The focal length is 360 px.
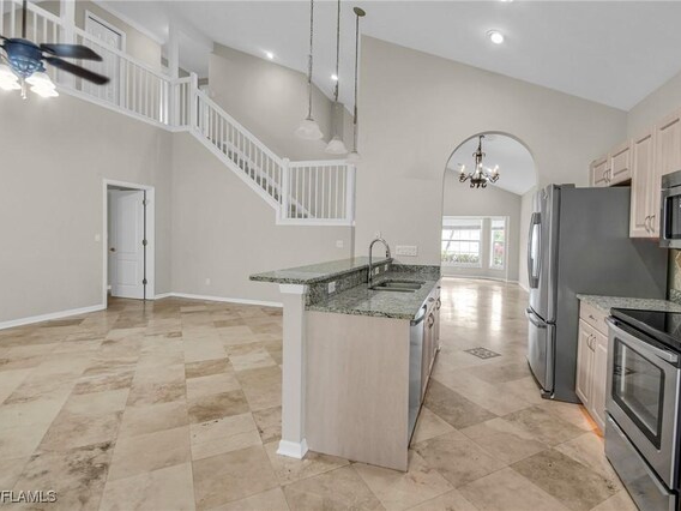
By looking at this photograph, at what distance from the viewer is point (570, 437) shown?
243cm

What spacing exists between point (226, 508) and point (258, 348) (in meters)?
2.50

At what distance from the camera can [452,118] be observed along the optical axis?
422 centimetres

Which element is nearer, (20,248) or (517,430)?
(517,430)

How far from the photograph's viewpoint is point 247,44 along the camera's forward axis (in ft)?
25.7

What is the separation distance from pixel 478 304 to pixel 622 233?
4.86 meters

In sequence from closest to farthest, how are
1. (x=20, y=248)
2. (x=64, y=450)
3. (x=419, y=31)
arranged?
(x=64, y=450), (x=419, y=31), (x=20, y=248)

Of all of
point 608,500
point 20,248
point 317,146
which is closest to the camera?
point 608,500

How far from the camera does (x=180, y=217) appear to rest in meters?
7.22

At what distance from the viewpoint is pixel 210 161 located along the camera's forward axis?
22.6 feet

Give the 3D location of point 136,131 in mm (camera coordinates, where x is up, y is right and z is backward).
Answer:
(2143, -3517, -6454)

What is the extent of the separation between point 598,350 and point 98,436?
11.3 feet

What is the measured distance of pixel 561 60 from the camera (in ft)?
10.9

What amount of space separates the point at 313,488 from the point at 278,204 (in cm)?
514

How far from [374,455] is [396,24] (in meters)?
4.17

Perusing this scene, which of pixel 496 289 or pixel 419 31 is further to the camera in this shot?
pixel 496 289

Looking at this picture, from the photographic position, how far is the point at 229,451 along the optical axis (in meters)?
2.29

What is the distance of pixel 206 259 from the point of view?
7059 millimetres

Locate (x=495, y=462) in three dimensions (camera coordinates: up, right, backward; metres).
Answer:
(-1.25, 0.94, -2.15)

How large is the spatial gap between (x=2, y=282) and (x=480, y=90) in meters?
6.36

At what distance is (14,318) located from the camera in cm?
501

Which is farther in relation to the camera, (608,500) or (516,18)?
(516,18)

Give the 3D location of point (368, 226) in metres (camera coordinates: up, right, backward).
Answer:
(0.36, 0.36, -4.50)
